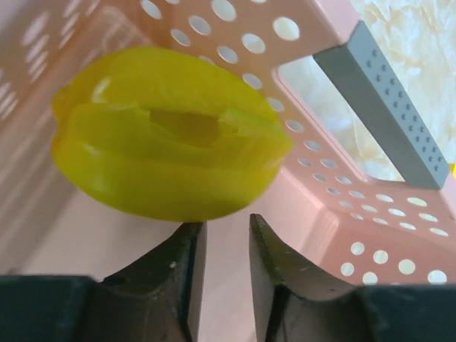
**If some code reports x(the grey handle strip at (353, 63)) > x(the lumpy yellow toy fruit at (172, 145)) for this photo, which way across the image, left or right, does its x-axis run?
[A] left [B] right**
[B]

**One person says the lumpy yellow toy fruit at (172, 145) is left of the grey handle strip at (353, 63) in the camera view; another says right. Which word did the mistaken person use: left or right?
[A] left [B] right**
[B]

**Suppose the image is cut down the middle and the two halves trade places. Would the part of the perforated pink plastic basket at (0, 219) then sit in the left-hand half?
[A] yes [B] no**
[B]

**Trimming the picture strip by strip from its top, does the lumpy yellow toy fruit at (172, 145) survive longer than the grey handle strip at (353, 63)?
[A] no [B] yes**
[B]

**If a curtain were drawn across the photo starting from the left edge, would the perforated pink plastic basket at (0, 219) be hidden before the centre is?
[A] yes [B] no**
[A]

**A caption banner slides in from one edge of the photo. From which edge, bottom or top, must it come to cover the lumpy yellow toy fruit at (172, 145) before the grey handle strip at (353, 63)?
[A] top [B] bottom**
[B]

